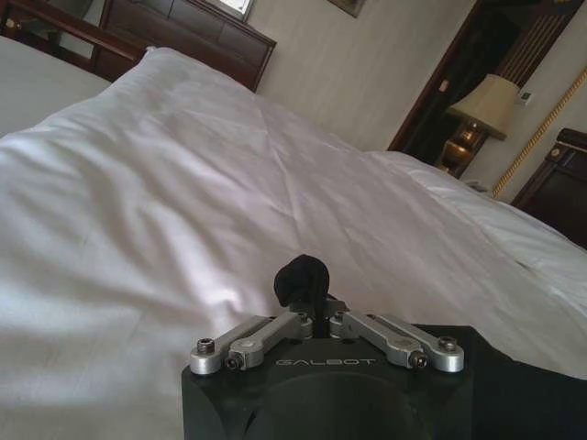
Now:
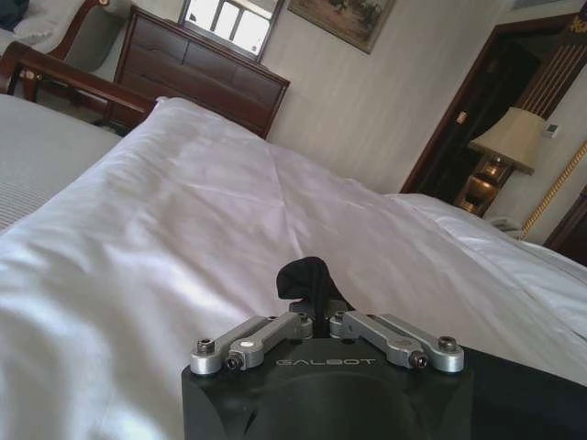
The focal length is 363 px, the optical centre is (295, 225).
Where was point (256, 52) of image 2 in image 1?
[243, 11]
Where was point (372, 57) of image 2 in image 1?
[359, 21]
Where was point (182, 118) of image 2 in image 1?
[173, 63]
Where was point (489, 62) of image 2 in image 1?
[473, 31]
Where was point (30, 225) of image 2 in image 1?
[65, 112]
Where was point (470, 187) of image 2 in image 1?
[446, 151]
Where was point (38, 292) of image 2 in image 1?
[86, 145]
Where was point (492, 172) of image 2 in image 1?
[467, 137]
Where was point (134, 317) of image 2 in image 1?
[154, 172]
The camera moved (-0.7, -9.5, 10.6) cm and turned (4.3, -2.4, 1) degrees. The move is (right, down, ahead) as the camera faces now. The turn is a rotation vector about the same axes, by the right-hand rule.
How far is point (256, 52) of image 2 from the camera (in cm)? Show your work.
Same point in image 1: (243, 11)
Lens distortion: small
With the camera's turn undone = (243, 11) rotated by (-4.3, 2.4, -1) degrees = (257, 48)
Shift in y = 48 - 52 = -4 px, too small to triangulate
Estimated depth ~ 298.1 cm
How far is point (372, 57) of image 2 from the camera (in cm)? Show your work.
Same point in image 1: (359, 21)
Lens distortion: small
With the camera's turn undone = (359, 21) rotated by (-4.3, 2.4, -1) degrees = (369, 53)
Shift in y = 53 - 57 = -4 px, too small to triangulate
Estimated depth ~ 319.7 cm
